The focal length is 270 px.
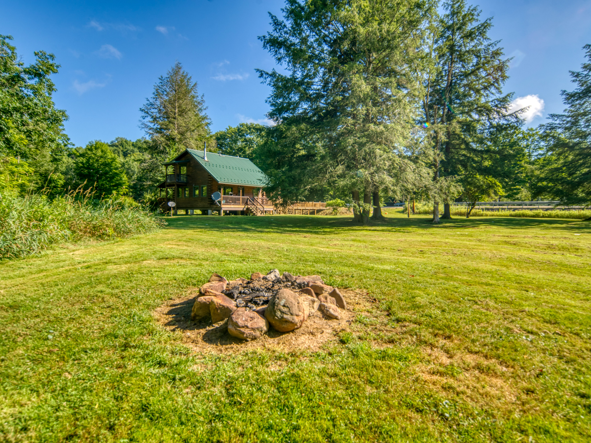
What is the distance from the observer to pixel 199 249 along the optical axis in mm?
8061

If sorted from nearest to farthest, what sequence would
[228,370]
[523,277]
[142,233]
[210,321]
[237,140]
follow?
[228,370], [210,321], [523,277], [142,233], [237,140]

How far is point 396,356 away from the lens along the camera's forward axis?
109 inches

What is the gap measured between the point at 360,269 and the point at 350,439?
4.20 meters

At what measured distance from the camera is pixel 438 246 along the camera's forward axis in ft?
30.1

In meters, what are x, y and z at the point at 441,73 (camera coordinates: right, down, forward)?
(11.35, -11.46, 20.55)

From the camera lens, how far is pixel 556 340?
9.84 ft

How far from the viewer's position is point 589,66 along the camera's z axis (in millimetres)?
19100

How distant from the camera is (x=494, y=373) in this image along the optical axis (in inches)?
98.3

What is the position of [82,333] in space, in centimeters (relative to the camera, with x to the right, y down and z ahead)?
(-251, 132, 320)

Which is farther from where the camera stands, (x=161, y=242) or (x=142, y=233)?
(x=142, y=233)

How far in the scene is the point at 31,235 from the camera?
6871 millimetres

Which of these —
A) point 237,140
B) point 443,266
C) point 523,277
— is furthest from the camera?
point 237,140

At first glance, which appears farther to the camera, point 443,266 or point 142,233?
point 142,233

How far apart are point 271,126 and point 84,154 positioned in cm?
2178

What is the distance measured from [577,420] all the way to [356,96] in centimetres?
1428

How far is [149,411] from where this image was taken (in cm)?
208

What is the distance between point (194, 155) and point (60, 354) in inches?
1050

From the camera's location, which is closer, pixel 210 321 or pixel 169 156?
pixel 210 321

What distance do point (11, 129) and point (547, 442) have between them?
20.3 m

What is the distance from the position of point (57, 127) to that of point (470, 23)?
2942 centimetres

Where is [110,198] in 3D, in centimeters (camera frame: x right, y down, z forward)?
(-804, -102, 1180)

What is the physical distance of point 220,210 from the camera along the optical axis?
2511cm
